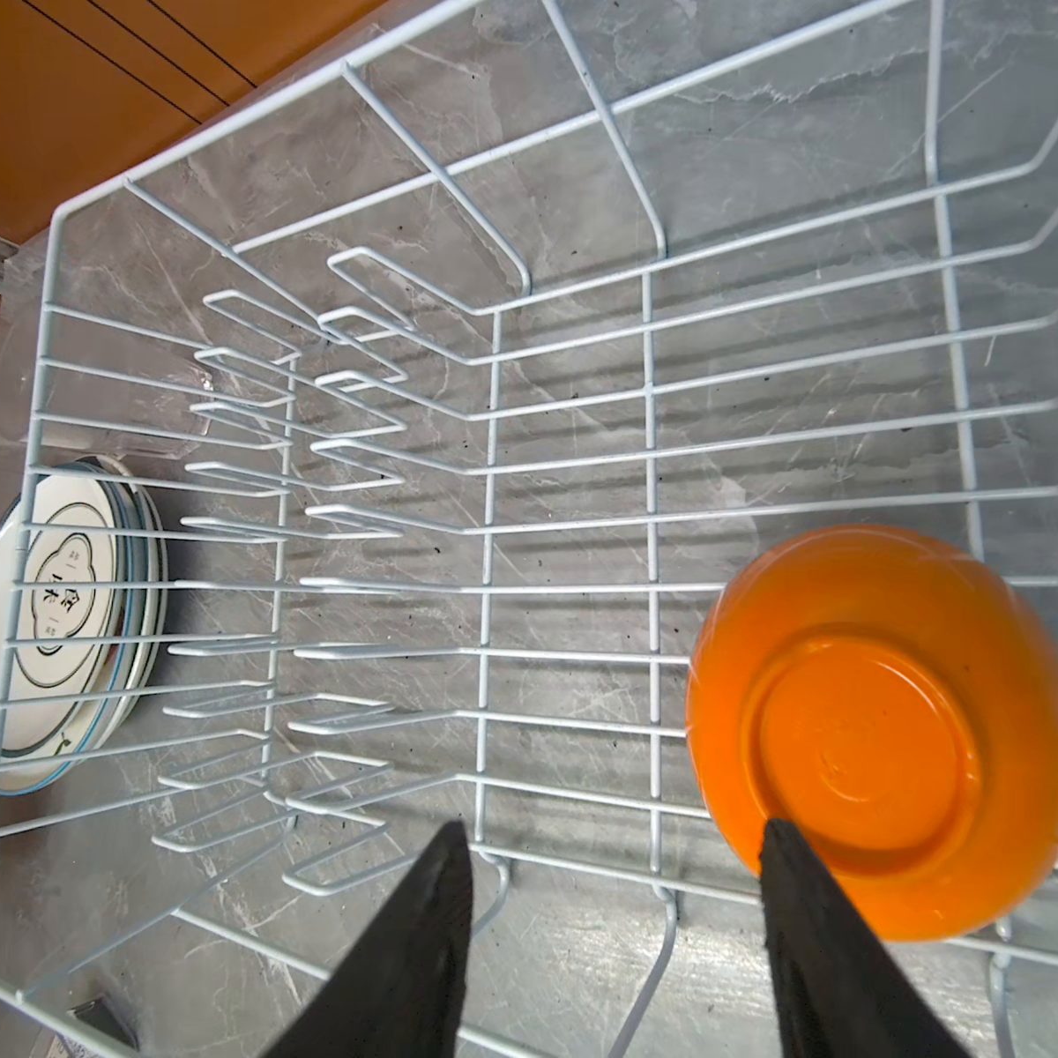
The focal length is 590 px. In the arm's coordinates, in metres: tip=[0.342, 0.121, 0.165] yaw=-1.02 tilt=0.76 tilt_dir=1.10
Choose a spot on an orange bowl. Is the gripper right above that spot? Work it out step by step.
Orange bowl: pixel (879, 733)
Spot straight below the gripper: (732, 753)
Error right in the picture ≈ 0.037 m
Error up in the picture ≈ 0.008 m
Picture right, in the arm's axes = (cos(yaw), sin(yaw)) = (cos(-1.02), sin(-1.02)) = (0.523, -0.852)
Picture up, in the arm's axes = (-sin(yaw), cos(yaw)) = (0.852, 0.523)
Move = error right × picture right + error up × picture up = 0.037 × (0.523, -0.852) + 0.008 × (0.852, 0.523) = (0.026, -0.027) m
Goal = tip + move = (0.342, 0.121) + (0.026, -0.027) = (0.368, 0.094) m
Length of the move = √(0.026² + (-0.027)²) = 0.037 m
Lined up (within 0.02 m)? 0.037 ≥ 0.02, so no
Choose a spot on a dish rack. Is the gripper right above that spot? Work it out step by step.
Dish rack: pixel (651, 439)
Spot straight below the gripper: (732, 753)
Error right in the picture ≈ -0.053 m
Error up in the picture ≈ 0.109 m
Picture right, in the arm's axes = (cos(yaw), sin(yaw)) = (cos(-1.02), sin(-1.02)) = (0.523, -0.852)
Picture up, in the arm's axes = (-sin(yaw), cos(yaw)) = (0.852, 0.523)
Move = error right × picture right + error up × picture up = -0.053 × (0.523, -0.852) + 0.109 × (0.852, 0.523) = (0.065, 0.102) m
Goal = tip + move = (0.342, 0.121) + (0.065, 0.102) = (0.407, 0.223) m
Length of the move = √(0.065² + 0.102²) = 0.121 m
Lined up (within 0.02 m)? 0.121 ≥ 0.02, so no
